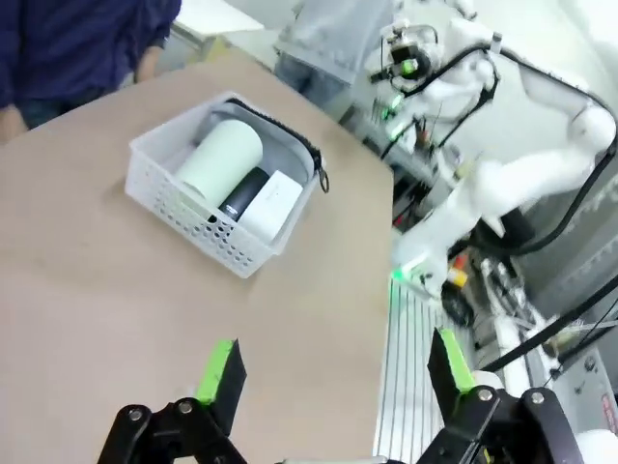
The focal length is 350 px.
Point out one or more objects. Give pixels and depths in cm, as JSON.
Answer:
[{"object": "pale green cup", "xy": [220, 158], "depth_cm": 42.6}, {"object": "white box", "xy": [271, 200], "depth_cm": 44.0}]

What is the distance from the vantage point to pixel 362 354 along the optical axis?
1.551ft

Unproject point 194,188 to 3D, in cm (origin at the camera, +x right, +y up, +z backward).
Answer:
(-13.1, 5.6, -38.3)

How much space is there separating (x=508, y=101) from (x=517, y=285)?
2.438m

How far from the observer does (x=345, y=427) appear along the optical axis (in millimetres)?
374

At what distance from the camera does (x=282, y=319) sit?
428mm

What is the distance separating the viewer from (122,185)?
1.315 ft

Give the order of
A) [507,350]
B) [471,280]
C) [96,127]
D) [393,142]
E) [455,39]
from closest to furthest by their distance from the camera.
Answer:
[96,127], [455,39], [507,350], [471,280], [393,142]

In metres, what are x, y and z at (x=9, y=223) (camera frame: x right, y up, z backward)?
(-0.313, 0.014, -0.269)

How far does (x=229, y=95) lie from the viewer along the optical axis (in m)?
0.558

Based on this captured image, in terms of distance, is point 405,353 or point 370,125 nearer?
point 405,353

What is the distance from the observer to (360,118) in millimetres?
1848

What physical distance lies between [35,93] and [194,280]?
409 millimetres

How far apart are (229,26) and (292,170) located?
2.921 ft

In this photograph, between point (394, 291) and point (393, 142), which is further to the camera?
point (393, 142)

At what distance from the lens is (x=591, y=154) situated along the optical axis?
0.605 m

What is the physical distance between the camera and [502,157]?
123.16 inches

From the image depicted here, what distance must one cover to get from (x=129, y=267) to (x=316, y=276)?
0.885 ft
